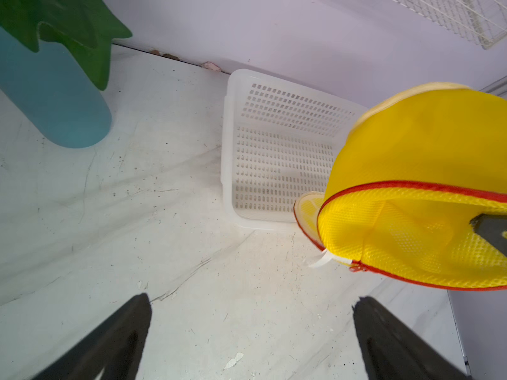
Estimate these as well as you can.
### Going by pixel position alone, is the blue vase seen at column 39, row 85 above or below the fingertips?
above

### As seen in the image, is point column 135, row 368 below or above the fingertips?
below

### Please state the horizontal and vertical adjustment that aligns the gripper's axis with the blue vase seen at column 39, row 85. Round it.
left by 9 in, up by 3 in

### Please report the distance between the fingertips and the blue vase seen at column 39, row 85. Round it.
12 in

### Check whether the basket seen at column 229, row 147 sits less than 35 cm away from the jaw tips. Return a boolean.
true

